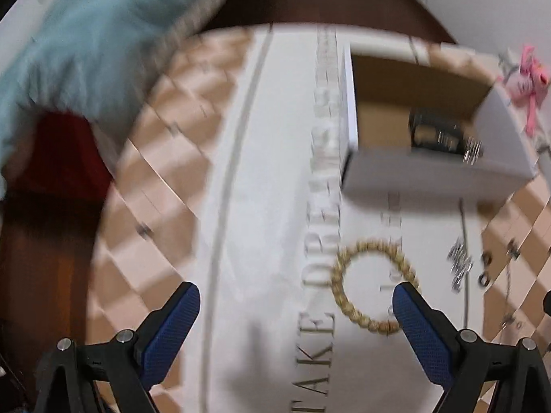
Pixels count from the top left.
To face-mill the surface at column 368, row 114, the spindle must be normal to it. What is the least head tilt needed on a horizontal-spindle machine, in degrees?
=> 88 degrees
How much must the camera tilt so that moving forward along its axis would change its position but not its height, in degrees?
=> 68 degrees
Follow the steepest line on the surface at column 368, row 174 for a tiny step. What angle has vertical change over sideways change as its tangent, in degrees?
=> 87 degrees
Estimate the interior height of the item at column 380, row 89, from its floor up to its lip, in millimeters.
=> 72 millimetres
